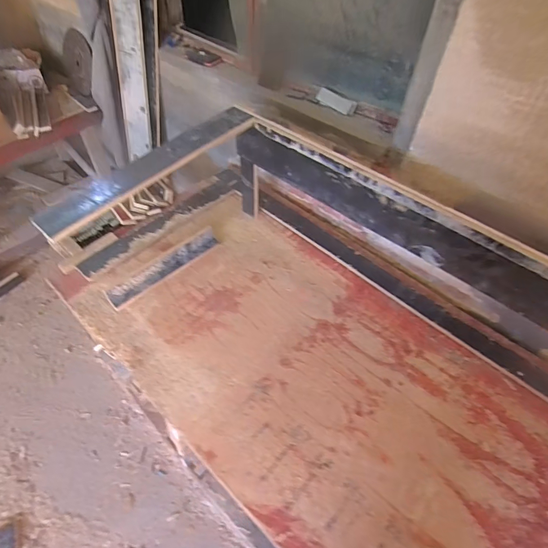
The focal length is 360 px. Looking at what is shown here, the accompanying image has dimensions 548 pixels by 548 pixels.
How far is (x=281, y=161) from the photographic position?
3.294 feet

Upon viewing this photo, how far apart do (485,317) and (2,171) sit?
8.375 ft

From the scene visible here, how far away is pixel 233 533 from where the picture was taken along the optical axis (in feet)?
4.068

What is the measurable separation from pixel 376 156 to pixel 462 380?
0.653 metres

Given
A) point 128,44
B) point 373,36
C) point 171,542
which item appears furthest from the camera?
point 128,44

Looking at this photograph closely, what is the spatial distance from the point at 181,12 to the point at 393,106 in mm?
1048

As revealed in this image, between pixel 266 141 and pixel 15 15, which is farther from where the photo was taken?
pixel 15 15

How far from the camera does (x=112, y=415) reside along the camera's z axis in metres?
1.492

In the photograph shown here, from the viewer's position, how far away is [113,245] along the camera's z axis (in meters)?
1.166

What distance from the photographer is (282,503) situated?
759mm

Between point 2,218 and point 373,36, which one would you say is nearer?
point 373,36

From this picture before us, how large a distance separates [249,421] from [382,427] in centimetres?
31.7

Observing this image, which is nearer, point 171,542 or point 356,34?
point 356,34

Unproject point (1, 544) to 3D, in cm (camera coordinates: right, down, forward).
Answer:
(-92.1, 91.2, 120.9)

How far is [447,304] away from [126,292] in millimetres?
971

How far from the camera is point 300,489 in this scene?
775 millimetres

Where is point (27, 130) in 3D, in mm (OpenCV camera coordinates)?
(-1100, -639, 1596)

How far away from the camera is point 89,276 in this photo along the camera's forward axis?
1.109 metres

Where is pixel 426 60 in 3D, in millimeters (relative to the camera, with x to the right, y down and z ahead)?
(336, -469, 788)

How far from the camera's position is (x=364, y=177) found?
0.809 m

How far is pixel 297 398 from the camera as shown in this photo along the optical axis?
893 millimetres

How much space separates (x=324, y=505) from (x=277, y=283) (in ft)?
1.930

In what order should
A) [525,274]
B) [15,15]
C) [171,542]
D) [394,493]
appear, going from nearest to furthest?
1. [525,274]
2. [394,493]
3. [171,542]
4. [15,15]
